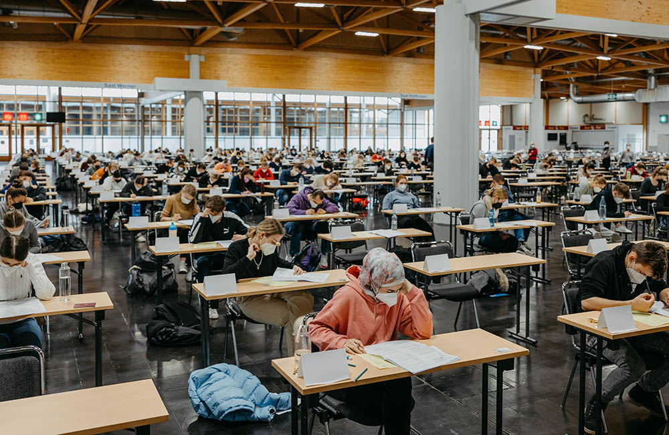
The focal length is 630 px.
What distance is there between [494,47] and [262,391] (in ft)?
79.8

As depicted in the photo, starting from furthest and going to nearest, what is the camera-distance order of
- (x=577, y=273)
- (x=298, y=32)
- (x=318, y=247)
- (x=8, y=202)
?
(x=298, y=32), (x=318, y=247), (x=8, y=202), (x=577, y=273)

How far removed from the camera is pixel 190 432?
4.14 metres

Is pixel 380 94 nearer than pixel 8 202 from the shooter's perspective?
No

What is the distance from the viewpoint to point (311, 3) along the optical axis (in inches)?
667

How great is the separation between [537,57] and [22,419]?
29.3 metres

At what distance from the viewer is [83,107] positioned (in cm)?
3194

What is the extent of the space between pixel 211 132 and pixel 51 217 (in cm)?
1993

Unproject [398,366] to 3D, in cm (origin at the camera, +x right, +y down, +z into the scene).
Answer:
(32, 75, 318)

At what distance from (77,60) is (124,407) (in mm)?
22468

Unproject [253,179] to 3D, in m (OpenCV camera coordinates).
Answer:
(-1.69, -0.79, 13.21)

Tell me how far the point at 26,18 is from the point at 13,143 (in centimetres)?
1655

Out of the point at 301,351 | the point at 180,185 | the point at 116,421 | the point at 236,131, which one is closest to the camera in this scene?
the point at 116,421

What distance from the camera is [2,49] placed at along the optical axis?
2148cm

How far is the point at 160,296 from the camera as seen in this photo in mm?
6855

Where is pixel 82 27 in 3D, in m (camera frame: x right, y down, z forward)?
(-8.09, -6.11, 20.36)

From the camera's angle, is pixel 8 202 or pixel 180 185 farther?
pixel 180 185

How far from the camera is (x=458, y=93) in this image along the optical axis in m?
13.1

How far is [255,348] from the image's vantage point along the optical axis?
586cm

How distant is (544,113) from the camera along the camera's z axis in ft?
154

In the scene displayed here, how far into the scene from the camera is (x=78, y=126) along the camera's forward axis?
31938 mm

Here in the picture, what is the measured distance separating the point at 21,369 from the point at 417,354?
1.96 meters

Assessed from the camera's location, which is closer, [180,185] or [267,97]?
[180,185]
